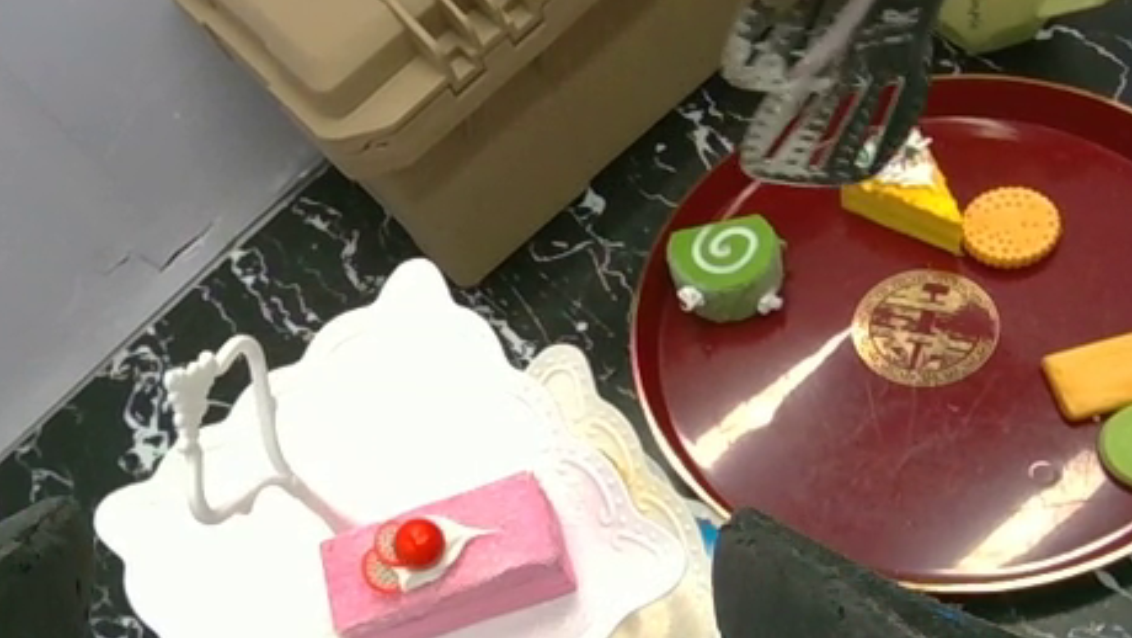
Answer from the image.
For a loop over y counting down from height-1 in top-left-origin pixel coordinates, which is reached first, the green roll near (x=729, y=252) or the pink cake near (x=510, y=572)? The pink cake
Moving from the green roll to the yellow cake near (x=901, y=198), does the horizontal pixel coordinate increase? Yes
In photo terms, if a rope tied to the yellow cake near (x=901, y=198) is pulled leftwards, does the yellow cake near (x=901, y=198) move toward the centre or away from the centre? Toward the centre
Would the green roll need a longer hook than the pink cake near (x=510, y=572) to pull it in to the camera? Yes
In a horizontally flipped copy of this image, which side of the pink cake near (x=510, y=572) would the green roll be on, right or left? Left
